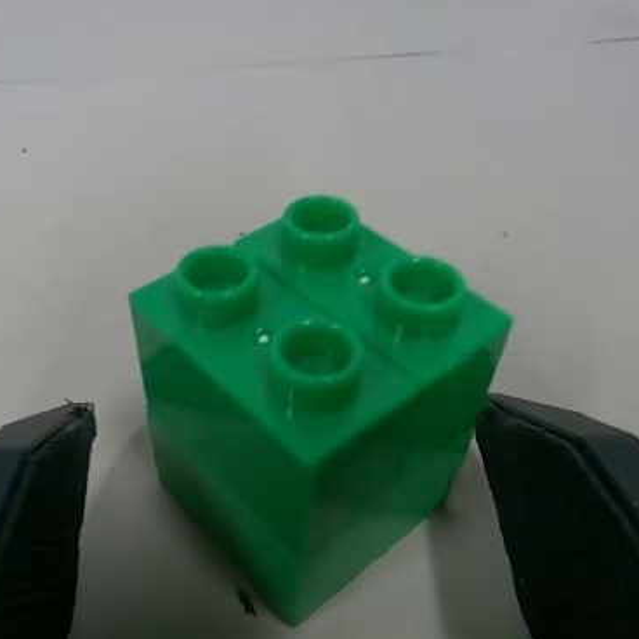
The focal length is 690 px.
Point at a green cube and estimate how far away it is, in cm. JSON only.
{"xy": [316, 410], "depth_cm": 7.2}
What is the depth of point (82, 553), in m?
0.100
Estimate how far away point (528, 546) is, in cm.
8.4
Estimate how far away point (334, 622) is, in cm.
9.5
